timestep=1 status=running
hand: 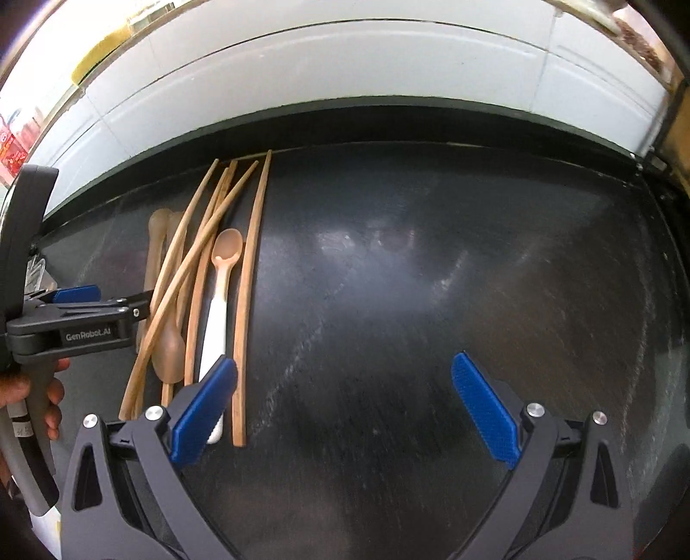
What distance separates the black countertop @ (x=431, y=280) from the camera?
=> 6.3 inches.
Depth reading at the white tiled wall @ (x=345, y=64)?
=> 6.4 inches.
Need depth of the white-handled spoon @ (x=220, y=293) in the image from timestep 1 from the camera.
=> 6.5 inches.
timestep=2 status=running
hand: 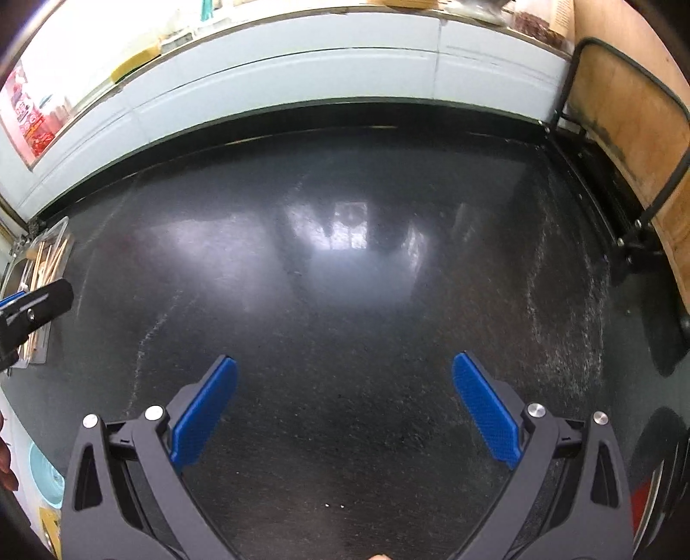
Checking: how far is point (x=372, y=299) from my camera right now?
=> 8.2 inches.
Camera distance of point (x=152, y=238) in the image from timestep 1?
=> 7.8 inches.
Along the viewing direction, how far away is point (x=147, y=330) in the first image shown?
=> 5.8 inches.
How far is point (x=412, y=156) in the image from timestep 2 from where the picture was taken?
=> 11.4 inches.
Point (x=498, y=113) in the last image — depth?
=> 10.5 inches.
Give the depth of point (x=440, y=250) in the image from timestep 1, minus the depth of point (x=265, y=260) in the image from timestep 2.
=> -2.5 inches.
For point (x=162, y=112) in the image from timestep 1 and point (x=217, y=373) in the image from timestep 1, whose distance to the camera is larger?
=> Point (x=162, y=112) in the image from timestep 1.
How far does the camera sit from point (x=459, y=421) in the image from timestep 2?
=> 6.3 inches.
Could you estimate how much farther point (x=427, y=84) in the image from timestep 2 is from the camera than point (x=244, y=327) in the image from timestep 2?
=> 2.1 inches.
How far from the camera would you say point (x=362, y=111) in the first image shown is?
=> 7.5 inches.
